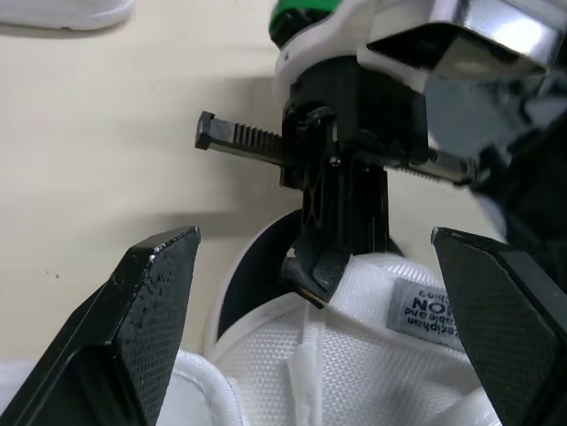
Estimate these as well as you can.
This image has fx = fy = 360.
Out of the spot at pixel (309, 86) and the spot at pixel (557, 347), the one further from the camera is the spot at pixel (309, 86).
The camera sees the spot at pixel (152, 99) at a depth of 203 millimetres.
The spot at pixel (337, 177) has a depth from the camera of 141 millimetres.
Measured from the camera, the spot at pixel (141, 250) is 73 millimetres away.
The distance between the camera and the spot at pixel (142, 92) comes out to 204 millimetres.
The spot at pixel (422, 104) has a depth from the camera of 137 millimetres.
